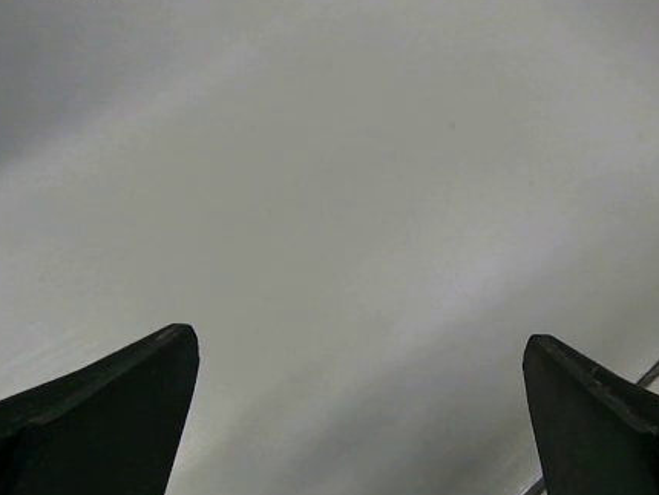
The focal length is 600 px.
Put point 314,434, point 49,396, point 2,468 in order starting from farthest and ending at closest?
point 314,434, point 49,396, point 2,468

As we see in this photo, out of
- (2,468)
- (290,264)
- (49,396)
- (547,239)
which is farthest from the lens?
(547,239)

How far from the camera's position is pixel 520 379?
1.085 ft

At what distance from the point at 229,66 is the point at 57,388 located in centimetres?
29.6

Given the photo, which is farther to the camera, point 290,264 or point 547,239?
point 547,239

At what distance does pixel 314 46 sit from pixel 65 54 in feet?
0.468

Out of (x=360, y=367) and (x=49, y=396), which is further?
(x=360, y=367)

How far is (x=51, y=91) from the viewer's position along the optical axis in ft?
1.129

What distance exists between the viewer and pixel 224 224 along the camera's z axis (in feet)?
1.096

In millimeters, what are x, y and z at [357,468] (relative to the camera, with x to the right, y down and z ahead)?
(14, 112, 301)

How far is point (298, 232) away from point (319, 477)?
13.1 centimetres

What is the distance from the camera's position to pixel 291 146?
0.357 meters

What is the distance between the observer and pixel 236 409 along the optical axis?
302 millimetres

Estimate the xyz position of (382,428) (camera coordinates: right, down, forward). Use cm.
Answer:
(2.8, 9.5, 31.0)

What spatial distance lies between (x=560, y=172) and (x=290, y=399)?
8.89 inches

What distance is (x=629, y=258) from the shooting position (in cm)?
37.0

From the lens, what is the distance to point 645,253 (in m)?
0.374

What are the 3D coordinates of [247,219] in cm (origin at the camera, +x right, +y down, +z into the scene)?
(-4.4, -1.5, 33.7)

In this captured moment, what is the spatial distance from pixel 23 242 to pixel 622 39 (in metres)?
0.418

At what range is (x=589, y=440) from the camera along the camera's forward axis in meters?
0.100

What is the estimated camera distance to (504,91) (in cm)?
39.9

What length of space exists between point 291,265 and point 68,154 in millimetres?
132

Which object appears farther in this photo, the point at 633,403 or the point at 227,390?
the point at 227,390
